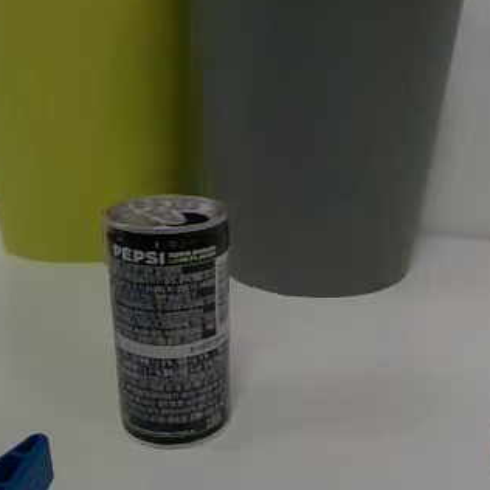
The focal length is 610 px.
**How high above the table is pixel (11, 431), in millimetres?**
0 mm

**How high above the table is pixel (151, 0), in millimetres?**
199 mm

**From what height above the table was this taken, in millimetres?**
174 mm

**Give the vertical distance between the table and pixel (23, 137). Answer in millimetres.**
102 mm

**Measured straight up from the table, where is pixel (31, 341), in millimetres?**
0 mm

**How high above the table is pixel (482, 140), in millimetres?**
93 mm

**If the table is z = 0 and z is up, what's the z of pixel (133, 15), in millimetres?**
189 mm

